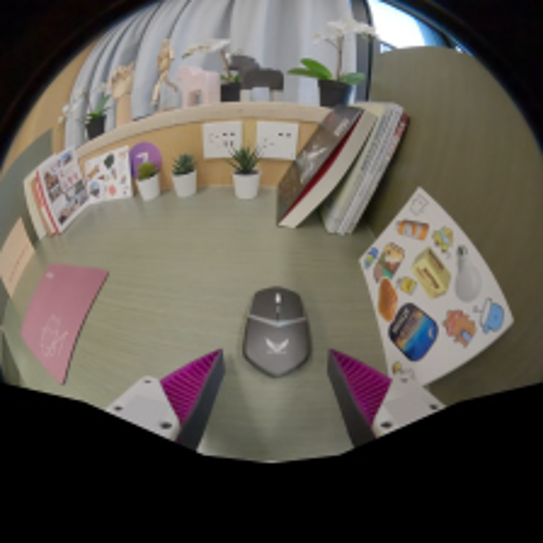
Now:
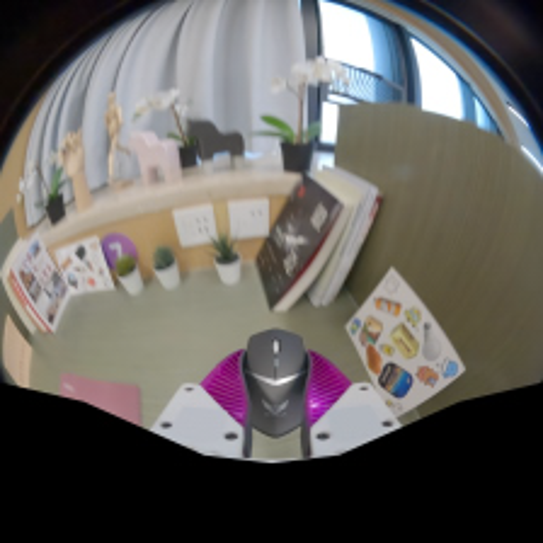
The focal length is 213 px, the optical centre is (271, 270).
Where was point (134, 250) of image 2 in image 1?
[159, 159]
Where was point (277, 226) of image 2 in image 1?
[304, 150]
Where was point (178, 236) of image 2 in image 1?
[203, 148]
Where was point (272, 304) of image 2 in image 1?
[281, 218]
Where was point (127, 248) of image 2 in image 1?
[152, 157]
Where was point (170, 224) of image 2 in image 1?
[198, 136]
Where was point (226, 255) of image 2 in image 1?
[245, 168]
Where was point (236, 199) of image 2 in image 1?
[266, 120]
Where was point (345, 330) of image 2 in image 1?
[358, 264]
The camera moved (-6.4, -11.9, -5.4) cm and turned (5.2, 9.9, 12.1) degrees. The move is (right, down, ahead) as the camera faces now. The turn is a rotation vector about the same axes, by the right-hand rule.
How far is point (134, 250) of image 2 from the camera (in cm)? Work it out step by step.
In image 1: (159, 159)
Lens distortion: too large to triangulate
Depth by eye ≈ 43.8 cm
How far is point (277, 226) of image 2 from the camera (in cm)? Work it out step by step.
In image 1: (304, 150)
Lens distortion: too large to triangulate
Depth by eye ≈ 46.7 cm
